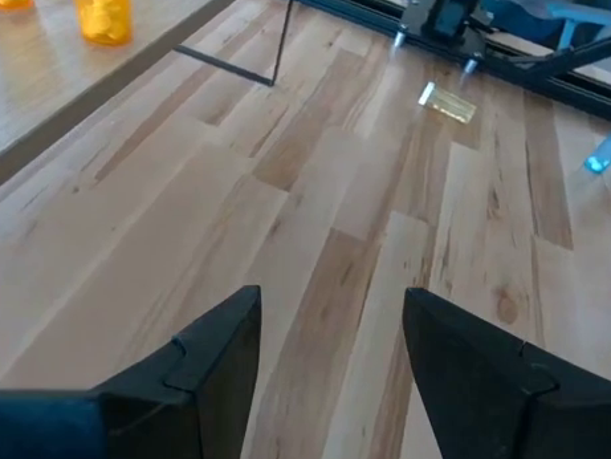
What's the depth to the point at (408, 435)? 26.6 centimeters
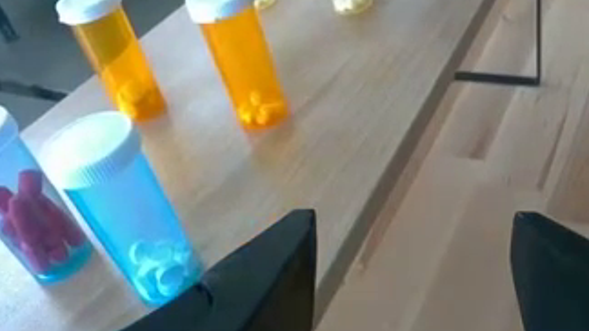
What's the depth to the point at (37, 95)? 269.2 centimeters
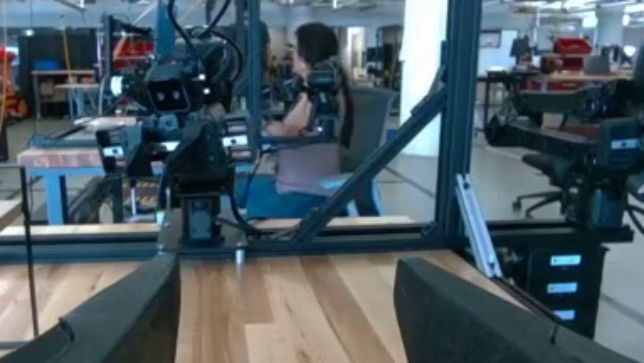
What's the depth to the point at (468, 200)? 80.5 centimeters
